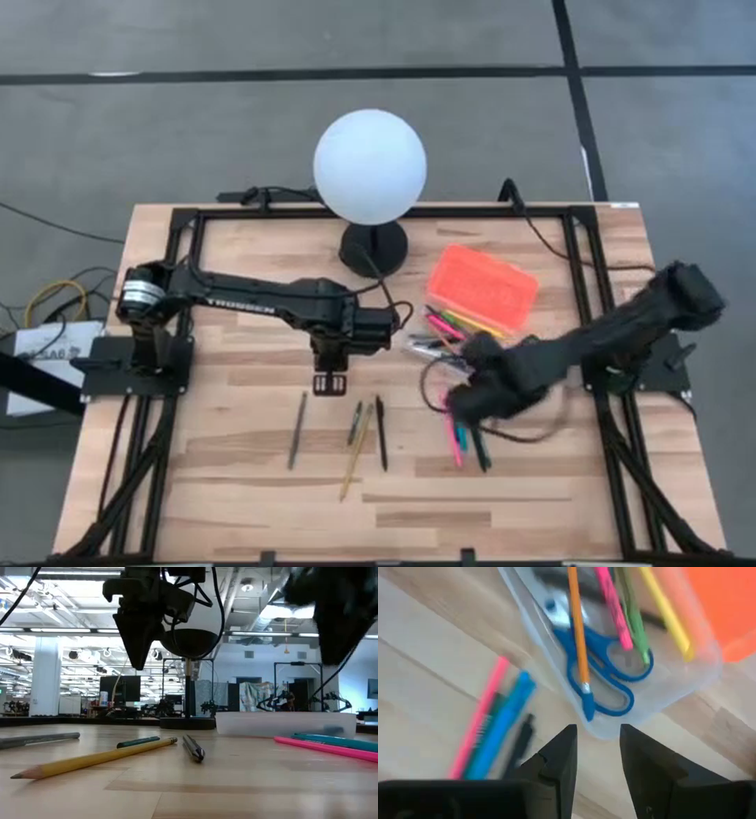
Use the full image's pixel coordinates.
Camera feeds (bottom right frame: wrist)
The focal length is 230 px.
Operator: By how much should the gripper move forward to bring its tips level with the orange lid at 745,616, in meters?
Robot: Counting only the direction the gripper points, the orange lid at 745,616 is ahead of the jaw tips by 0.16 m.
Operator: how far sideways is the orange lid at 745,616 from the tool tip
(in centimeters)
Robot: Taken left-right from the claw, the orange lid at 745,616 is located 17 cm to the right.
